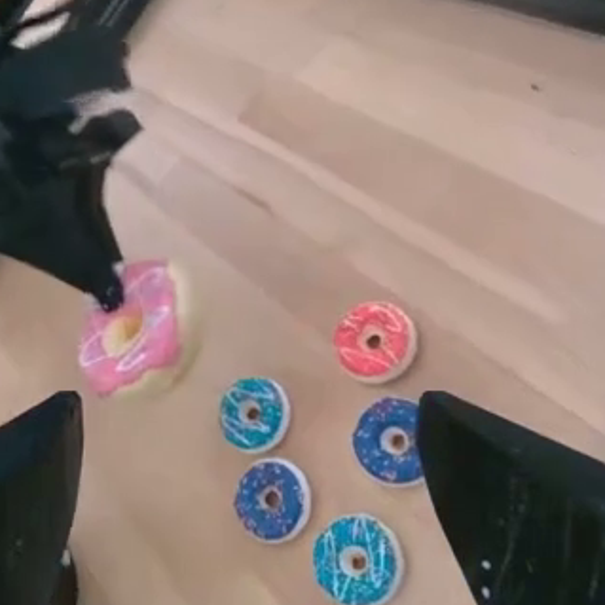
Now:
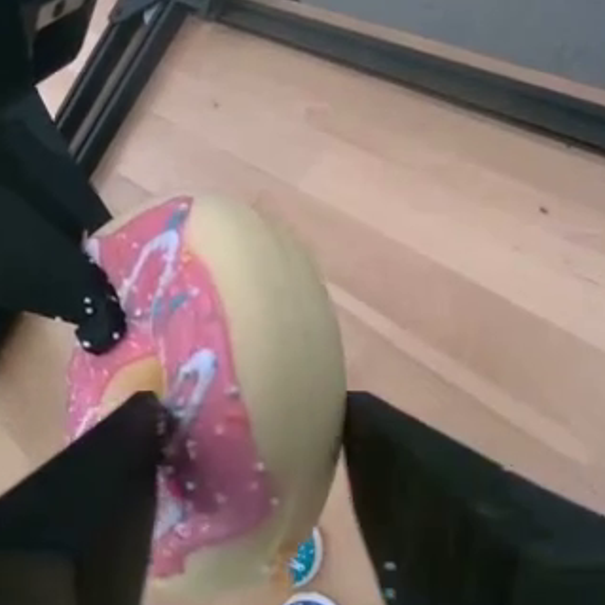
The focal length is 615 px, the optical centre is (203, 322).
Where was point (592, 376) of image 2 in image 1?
[570, 239]
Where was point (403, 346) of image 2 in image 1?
[385, 221]
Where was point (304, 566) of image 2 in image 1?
[269, 428]
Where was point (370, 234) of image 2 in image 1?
[362, 119]
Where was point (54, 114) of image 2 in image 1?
[63, 26]
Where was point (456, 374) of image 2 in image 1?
[435, 245]
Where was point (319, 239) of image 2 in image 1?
[311, 127]
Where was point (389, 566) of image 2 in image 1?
on the gripper
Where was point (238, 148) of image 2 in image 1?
[239, 48]
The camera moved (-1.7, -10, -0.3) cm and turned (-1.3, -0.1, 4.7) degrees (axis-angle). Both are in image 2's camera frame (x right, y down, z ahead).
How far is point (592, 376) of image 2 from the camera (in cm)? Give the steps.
In image 1: (570, 239)
Lens distortion: small
With the camera's turn undone = (570, 239) rotated by (1.3, 0.1, -4.7) degrees = (564, 195)
Disparity in y = 195 - 376 = -181 px
Pixels from centre = 195 - 322 = -127 px
Depth = (focal length * move down - pixels from centre * move ahead) / disparity = (615 * (-10) - (-127) * (-0.3)) / (-181) = (-6150 - 38.1) / (-181) = -6188.1 / (-181) = 34.2 cm
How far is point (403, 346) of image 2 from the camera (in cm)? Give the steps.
In image 1: (385, 221)
Lens distortion: small
With the camera's turn undone = (385, 221) rotated by (1.3, 0.1, -4.7) degrees = (377, 192)
Disparity in y = 192 - 346 = -154 px
Pixels from centre = 192 - 322 = -130 px
Depth = (focal length * move down - pixels from centre * move ahead) / disparity = (615 * (-10) - (-130) * (-0.3)) / (-154) = (-6150 - 39) / (-154) = -6189 / (-154) = 40.2 cm
